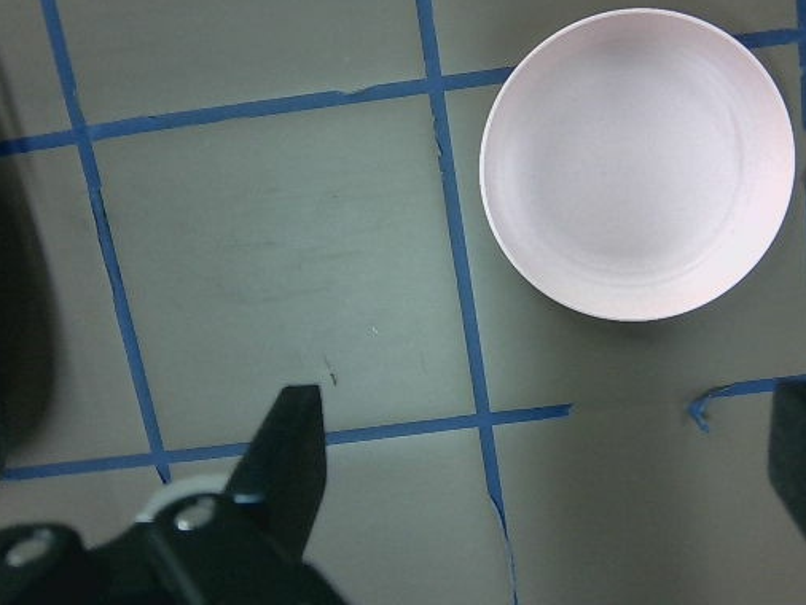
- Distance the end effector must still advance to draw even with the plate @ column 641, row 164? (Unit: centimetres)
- Estimated 33.9 centimetres.
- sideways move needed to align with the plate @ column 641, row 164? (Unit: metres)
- 0.078 metres right.
